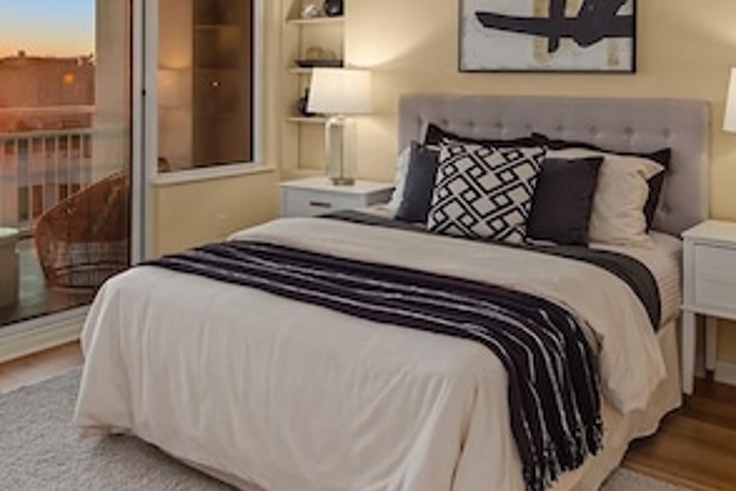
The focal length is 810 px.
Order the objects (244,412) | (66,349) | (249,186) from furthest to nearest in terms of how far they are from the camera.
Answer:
(249,186), (66,349), (244,412)

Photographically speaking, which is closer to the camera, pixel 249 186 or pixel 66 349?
pixel 66 349

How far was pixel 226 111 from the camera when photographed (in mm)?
5017

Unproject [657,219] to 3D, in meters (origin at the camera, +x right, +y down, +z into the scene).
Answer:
(1.31, -0.14, 3.88)

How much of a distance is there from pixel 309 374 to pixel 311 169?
3.05 m

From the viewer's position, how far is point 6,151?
388cm

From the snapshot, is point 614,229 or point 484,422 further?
point 614,229

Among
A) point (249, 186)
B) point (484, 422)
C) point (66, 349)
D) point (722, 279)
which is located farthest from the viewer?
point (249, 186)

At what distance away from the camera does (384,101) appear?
15.4 feet

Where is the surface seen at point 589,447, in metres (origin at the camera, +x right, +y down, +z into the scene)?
(0.63, 0.57, 2.50)

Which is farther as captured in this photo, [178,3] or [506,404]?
[178,3]

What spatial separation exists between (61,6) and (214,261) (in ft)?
6.40

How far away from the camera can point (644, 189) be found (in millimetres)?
3562

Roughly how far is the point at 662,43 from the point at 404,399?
2476 millimetres

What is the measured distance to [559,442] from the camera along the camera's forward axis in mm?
2320

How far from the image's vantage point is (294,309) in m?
2.47

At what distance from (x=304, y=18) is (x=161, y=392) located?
3.00 metres

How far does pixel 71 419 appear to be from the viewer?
312 centimetres

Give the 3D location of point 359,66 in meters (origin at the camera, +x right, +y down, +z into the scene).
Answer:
(-0.06, -1.08, 4.76)

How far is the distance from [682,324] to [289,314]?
1.83 meters

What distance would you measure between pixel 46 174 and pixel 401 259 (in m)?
2.14

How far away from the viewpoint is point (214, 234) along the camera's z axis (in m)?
4.82

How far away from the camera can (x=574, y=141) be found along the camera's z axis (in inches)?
158
